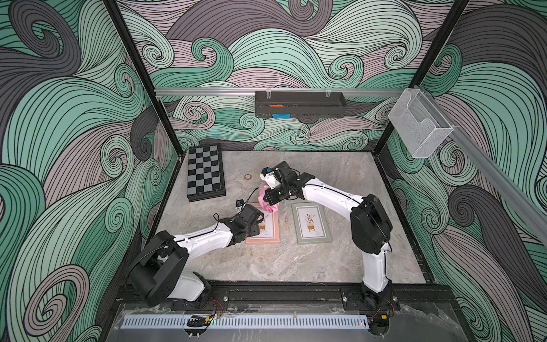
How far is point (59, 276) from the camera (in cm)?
55.2
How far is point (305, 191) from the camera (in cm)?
64.0
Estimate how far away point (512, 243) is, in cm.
58.0
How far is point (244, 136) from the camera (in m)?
1.168
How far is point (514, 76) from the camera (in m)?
0.574
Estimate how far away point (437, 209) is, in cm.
83.8
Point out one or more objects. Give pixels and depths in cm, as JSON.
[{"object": "black white chessboard", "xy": [205, 177], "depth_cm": 106.7}, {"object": "white slotted cable duct", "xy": [174, 321], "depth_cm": 71.1}]
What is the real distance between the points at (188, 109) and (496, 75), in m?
1.183
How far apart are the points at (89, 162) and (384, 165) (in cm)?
137.0
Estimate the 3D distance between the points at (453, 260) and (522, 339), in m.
0.240
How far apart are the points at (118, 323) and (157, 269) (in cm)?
47.9
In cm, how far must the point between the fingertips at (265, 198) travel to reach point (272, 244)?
19.4
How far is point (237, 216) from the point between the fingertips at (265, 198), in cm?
21.9
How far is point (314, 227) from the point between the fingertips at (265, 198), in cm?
25.7
